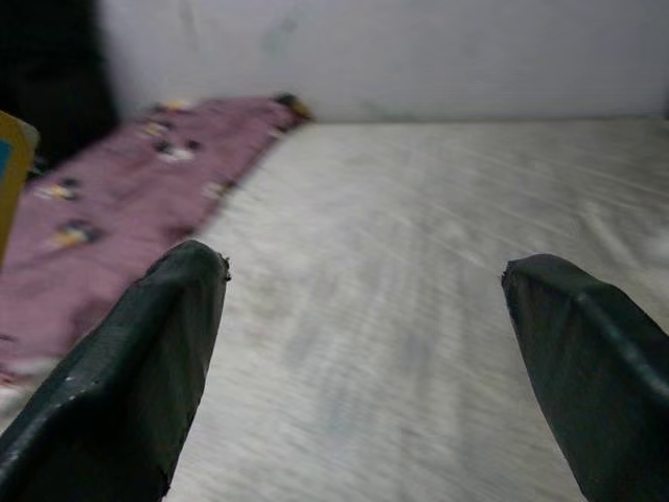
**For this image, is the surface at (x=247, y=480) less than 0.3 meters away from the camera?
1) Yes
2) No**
2

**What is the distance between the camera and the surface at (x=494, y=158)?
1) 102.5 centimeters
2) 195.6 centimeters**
1

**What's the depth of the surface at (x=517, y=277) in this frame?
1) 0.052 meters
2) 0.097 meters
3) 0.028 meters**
2

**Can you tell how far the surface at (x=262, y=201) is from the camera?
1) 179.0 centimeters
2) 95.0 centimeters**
2

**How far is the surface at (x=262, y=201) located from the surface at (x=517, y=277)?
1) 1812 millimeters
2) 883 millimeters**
2

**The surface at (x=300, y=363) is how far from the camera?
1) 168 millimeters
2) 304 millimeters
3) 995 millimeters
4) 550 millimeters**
4

